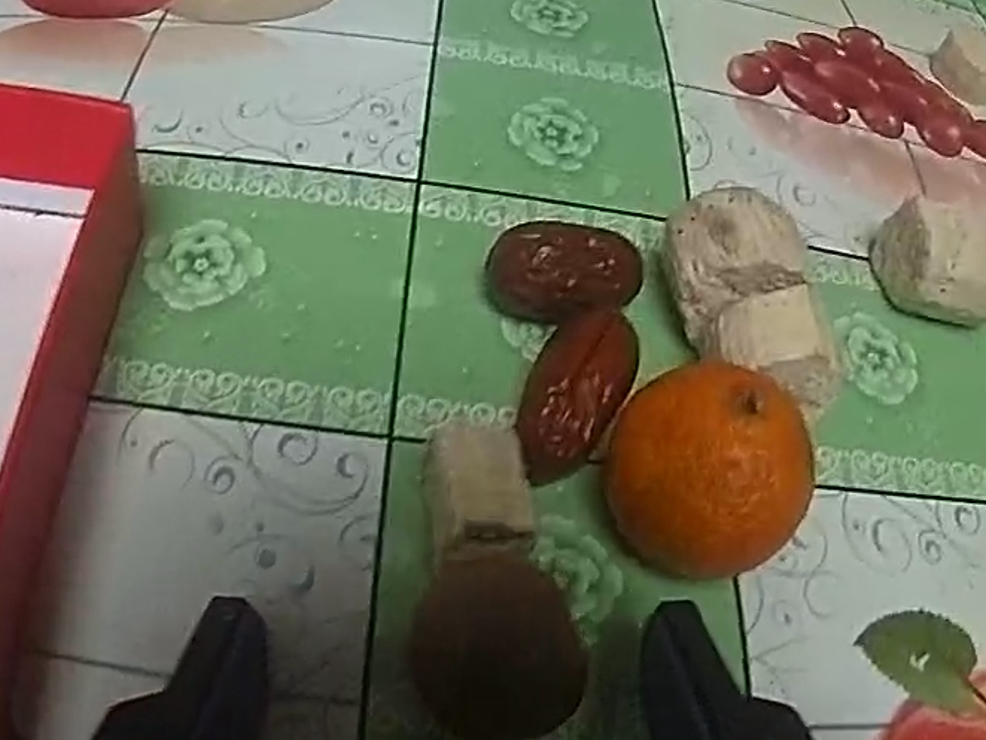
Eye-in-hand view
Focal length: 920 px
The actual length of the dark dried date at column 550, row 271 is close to 3 cm.
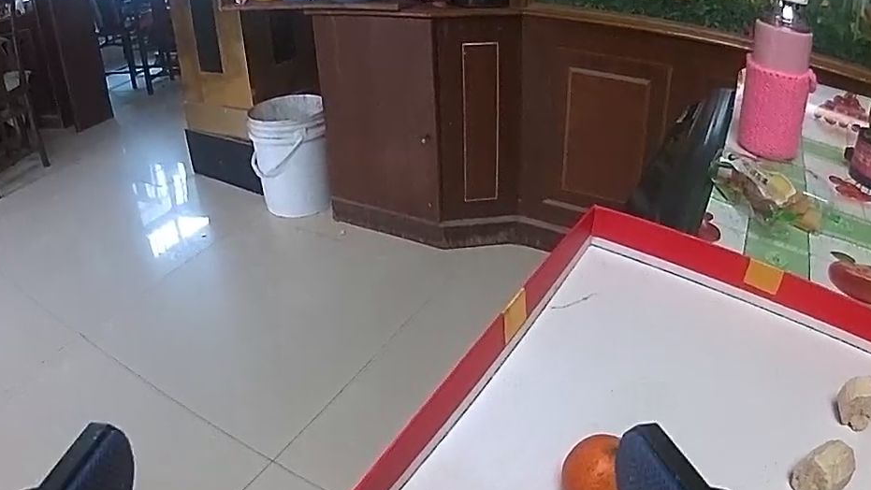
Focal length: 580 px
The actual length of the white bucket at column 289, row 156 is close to 43 cm.
